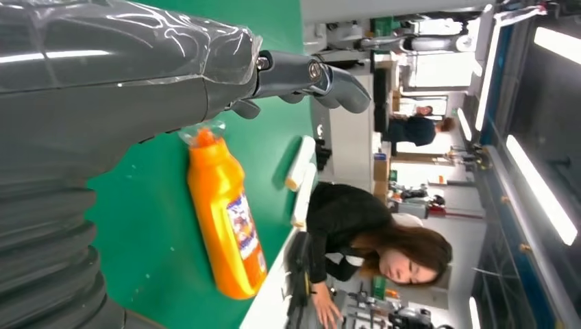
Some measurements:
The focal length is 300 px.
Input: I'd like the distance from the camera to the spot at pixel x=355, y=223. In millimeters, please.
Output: 978
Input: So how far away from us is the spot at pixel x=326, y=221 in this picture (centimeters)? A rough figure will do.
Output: 97
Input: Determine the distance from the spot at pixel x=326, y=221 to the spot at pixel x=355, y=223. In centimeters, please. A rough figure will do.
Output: 10
